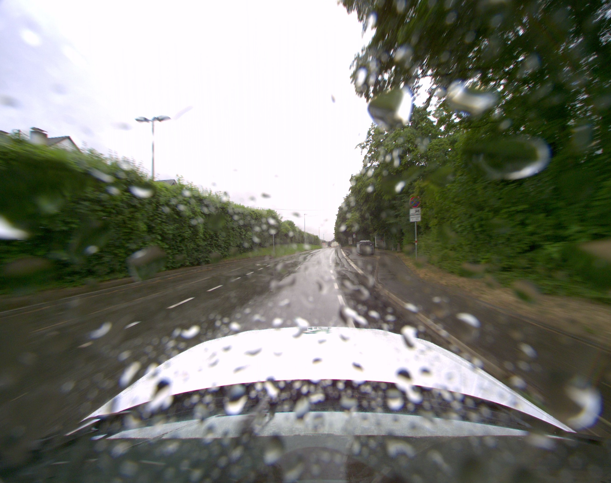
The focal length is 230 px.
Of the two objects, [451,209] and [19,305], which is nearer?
[19,305]

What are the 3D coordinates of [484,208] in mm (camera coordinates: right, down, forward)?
(5477, -973, 7161)

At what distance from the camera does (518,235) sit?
5585 mm

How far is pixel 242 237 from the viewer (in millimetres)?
21006

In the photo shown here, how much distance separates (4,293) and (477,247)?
519 inches

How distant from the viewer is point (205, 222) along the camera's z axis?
15.0 metres

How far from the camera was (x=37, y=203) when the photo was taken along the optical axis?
6.38 metres

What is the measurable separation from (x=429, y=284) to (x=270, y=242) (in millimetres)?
24071

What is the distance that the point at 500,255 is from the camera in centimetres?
602

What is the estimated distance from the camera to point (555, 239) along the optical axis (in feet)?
16.9

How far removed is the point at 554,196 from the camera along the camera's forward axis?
6.22m

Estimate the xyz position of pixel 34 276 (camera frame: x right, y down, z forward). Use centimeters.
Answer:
(-819, 107, 679)

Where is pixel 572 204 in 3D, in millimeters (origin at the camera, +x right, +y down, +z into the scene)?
(5706, -773, 4972)

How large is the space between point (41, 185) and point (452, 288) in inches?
467

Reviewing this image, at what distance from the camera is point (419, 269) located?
1016 centimetres

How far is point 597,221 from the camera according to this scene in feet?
13.4

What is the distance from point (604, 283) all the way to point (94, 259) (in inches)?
530

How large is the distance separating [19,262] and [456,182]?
1324 cm

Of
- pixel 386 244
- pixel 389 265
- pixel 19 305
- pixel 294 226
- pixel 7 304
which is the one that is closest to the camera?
pixel 19 305

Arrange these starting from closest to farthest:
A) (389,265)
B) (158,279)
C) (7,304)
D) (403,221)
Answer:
(7,304)
(158,279)
(389,265)
(403,221)

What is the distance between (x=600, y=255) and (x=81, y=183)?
42.3 ft

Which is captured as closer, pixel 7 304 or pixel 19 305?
pixel 19 305

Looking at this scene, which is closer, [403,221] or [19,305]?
[19,305]
